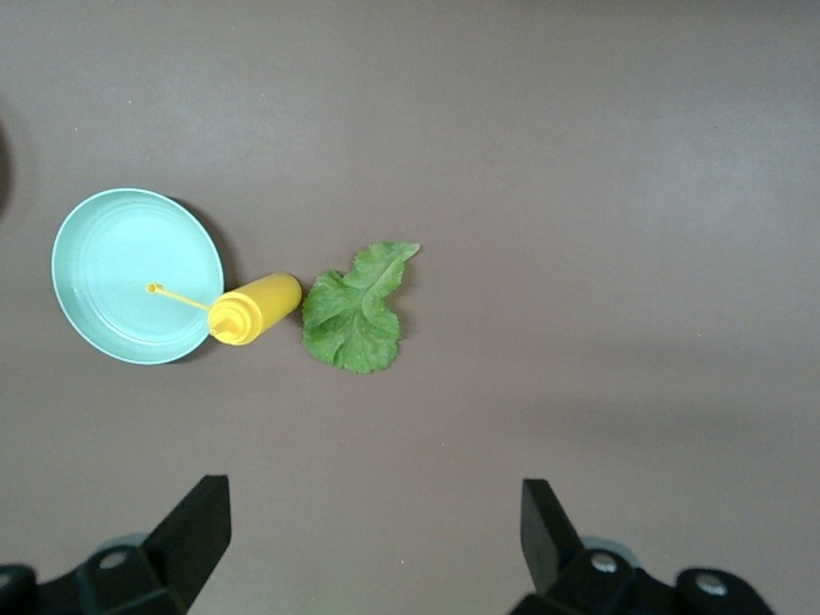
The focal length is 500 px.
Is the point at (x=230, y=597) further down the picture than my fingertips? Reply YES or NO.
YES.
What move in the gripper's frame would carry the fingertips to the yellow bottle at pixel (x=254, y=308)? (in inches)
Move 4.9 in to the left, 1.2 in up and 10.7 in forward.
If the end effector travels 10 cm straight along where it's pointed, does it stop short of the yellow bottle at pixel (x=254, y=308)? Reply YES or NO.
YES
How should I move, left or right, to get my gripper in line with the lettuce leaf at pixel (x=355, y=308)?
I'd say left.
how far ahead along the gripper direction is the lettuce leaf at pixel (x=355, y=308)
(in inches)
I'd say 15.5 in.
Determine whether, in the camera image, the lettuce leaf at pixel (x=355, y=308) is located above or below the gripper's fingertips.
In the camera image, the lettuce leaf at pixel (x=355, y=308) is above the gripper's fingertips.
